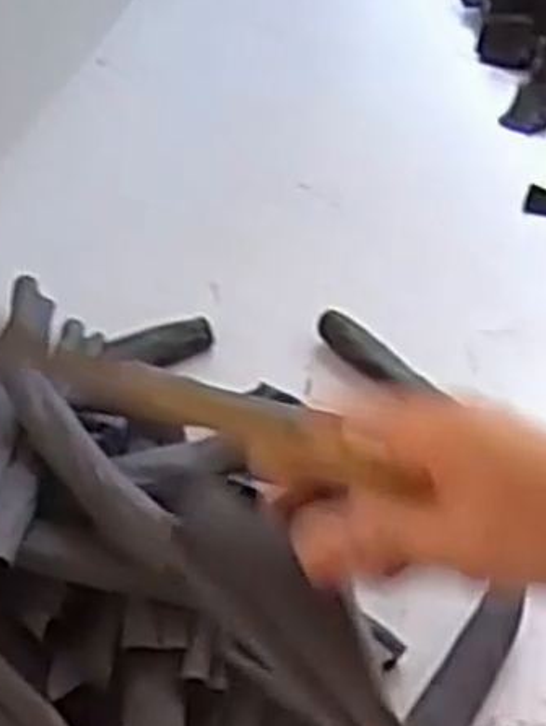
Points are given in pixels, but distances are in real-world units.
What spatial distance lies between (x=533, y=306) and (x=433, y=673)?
14.39 inches

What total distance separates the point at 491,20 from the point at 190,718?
0.759 metres

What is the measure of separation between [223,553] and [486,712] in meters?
0.326

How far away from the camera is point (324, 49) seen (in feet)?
3.775

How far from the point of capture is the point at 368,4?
1199mm

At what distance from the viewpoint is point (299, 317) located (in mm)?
1026

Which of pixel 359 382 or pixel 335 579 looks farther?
pixel 359 382

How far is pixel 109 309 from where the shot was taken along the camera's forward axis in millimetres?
1076

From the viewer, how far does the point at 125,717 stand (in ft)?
2.126

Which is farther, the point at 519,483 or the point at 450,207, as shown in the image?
the point at 450,207

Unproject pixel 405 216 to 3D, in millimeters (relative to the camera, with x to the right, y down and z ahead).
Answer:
(115, -126, 1049)

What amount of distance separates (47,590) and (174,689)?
0.289ft

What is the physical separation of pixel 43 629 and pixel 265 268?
44.8 centimetres

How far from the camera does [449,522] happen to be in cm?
41.2

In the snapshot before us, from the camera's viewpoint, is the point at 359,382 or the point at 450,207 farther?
the point at 450,207

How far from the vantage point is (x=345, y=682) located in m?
0.426

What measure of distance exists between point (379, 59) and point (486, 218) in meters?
0.228

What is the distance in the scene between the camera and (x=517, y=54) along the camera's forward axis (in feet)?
3.648

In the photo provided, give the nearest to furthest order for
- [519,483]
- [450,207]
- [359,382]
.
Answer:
[519,483] → [359,382] → [450,207]

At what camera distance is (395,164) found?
42.09 inches

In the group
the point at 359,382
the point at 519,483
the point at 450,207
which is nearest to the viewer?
the point at 519,483

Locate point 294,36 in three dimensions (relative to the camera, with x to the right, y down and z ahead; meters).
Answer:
(0.022, -0.306, 1.156)

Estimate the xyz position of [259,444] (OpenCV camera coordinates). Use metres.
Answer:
(-0.005, 0.029, 0.431)
